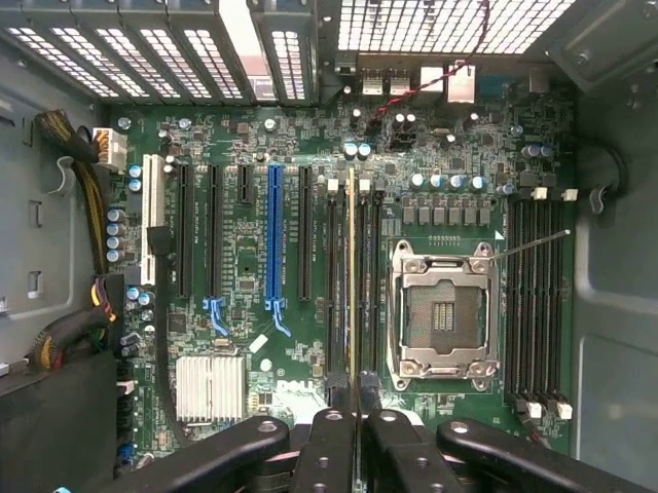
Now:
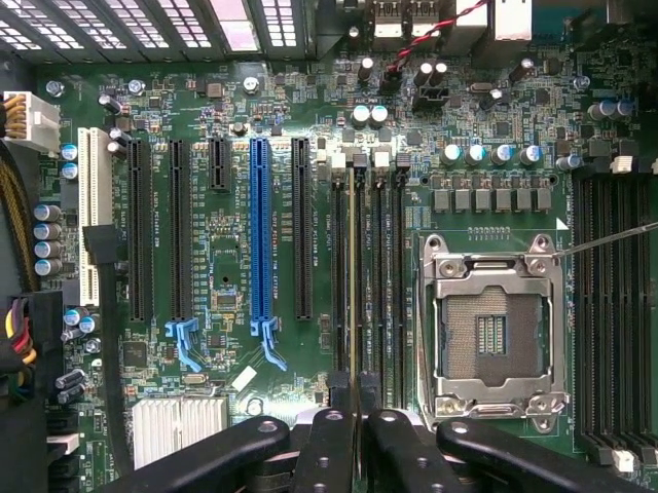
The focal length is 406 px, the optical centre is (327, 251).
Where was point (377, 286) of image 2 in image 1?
[359, 277]
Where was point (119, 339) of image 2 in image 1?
[166, 311]
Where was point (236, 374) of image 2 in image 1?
[252, 340]
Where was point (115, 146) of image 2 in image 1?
[170, 168]
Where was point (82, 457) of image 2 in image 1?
[136, 398]
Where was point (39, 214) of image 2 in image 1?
[111, 216]
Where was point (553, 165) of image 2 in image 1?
[494, 191]
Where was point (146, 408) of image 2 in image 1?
[186, 362]
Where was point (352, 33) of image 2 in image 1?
[346, 90]
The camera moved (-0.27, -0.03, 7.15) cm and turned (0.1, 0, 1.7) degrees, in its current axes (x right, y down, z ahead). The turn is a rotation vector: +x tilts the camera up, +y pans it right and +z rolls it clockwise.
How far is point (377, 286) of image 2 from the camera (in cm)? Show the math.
In image 1: (359, 277)
Lens distortion: small
Without the rotation = (359, 277) rotated by (-0.1, 0, -1.7) degrees = (360, 277)
Parallax in x = 360 - 377 = -17 px
Pixels from centre = 360 - 327 = 33 px
Depth = (focal length × move right - pixels from centre × move ahead) / parallax = (406 × (-0.27) - 33 × 7.15) / (-17) = (-109.62 - 235.95) / (-17) = -345.57 / (-17) = 20.3 cm
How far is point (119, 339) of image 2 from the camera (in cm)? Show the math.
In image 1: (166, 311)
Lens distortion: small
Without the rotation = (166, 311) rotated by (-0.1, 0, -1.7) degrees = (168, 316)
Parallax in x = 168 - 119 = 49 px
Pixels from centre = 168 - 327 = -159 px
Depth = (focal length × move right - pixels from centre × move ahead) / parallax = (406 × (-0.27) - (-159) × 7.15) / 49 = (-109.62 - (-1136.85)) / 49 = 1027.23 / 49 = 21.0 cm
